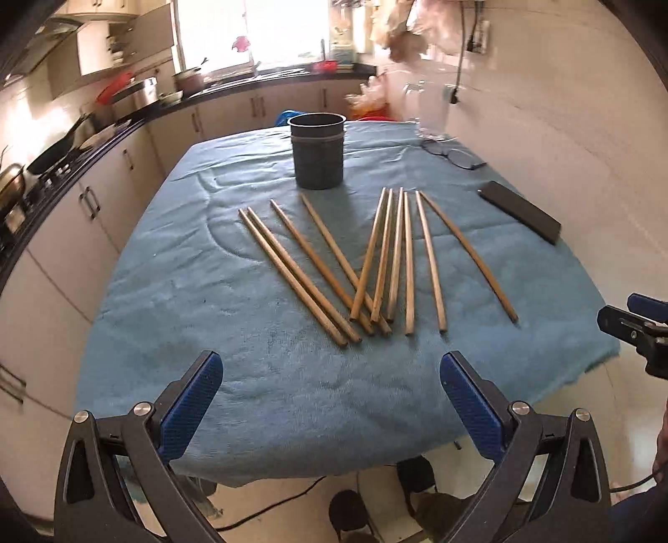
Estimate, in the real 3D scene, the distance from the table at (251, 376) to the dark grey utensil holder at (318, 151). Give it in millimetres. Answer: 284 mm.
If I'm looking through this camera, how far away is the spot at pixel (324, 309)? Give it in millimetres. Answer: 233 mm.
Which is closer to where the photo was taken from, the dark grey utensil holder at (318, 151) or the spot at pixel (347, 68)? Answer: The dark grey utensil holder at (318, 151).
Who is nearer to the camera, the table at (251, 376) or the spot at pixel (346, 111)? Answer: The table at (251, 376).
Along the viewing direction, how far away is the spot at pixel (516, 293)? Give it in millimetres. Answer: 238 mm.
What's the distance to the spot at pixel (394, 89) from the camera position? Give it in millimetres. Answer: 1011 mm.
